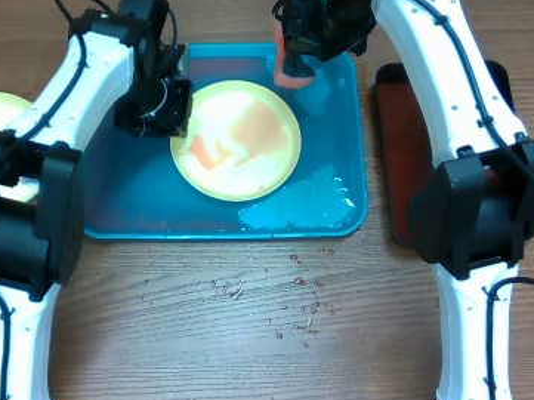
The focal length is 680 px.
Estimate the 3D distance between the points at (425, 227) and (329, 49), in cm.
28.3
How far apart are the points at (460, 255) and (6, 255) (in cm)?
38.4
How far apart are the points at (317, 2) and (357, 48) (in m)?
0.077
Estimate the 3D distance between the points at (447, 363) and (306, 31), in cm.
38.1
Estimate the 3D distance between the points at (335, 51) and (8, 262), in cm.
45.2
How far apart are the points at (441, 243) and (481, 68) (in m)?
0.147
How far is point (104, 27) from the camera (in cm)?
69.3
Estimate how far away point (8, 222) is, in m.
0.564
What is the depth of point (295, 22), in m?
0.759
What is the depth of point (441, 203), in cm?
54.4
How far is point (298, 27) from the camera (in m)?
0.759
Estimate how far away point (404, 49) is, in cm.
59.7
